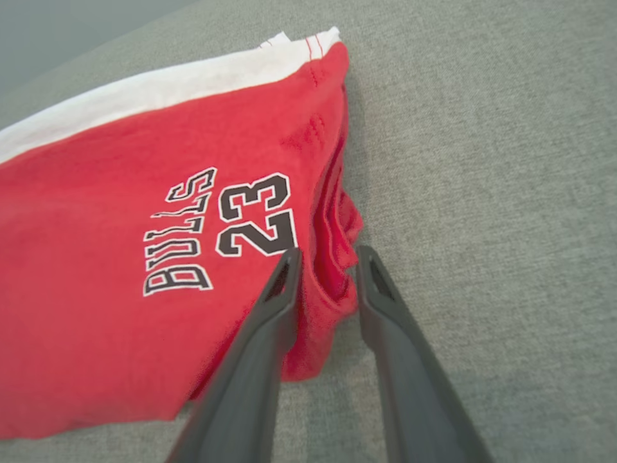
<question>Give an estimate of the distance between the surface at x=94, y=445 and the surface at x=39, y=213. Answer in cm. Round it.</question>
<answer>Approx. 10 centimetres.</answer>
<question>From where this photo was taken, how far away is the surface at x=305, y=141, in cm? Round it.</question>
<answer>Approx. 13 centimetres.</answer>
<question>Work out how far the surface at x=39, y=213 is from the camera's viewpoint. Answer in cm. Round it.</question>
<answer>Approx. 14 centimetres.</answer>
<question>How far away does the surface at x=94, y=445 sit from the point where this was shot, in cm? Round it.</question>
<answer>Approx. 12 centimetres.</answer>
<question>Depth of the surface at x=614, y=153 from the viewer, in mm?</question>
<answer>Approx. 111 millimetres.</answer>
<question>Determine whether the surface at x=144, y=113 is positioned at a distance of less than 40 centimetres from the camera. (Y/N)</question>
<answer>Y.</answer>
